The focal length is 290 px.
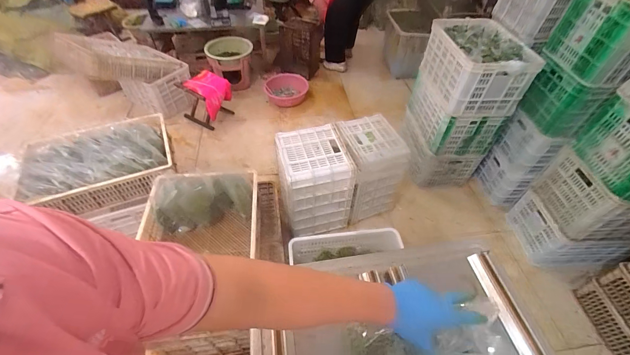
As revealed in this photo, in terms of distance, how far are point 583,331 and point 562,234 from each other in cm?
49.5

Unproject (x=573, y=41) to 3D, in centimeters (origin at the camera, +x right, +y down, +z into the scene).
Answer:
(122.6, -64.2, 137.2)

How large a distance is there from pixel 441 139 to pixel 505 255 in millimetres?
804

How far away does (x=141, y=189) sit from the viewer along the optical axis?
59.28 inches

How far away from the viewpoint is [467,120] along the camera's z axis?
1.602 m

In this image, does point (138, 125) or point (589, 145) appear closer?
point (589, 145)

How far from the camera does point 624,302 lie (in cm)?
141.0

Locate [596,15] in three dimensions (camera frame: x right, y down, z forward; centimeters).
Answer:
(124.4, -71.3, 127.8)

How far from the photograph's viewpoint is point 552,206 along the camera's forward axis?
1.585 metres

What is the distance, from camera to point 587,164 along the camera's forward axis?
1.428 m

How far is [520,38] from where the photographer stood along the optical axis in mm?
1553

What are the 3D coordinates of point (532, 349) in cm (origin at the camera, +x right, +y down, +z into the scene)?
(47.0, 37.0, 62.5)

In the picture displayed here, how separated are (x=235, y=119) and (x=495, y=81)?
208.7 centimetres

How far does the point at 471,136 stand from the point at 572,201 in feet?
1.929

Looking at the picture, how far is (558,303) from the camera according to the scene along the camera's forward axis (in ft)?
5.193

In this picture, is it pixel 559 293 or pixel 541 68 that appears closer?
pixel 541 68

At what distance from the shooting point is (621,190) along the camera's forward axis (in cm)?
132.8

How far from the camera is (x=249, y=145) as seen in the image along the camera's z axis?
232.3cm

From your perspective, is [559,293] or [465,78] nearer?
[465,78]

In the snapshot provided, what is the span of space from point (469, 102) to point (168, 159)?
1.603 m

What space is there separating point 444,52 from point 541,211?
1.046 meters
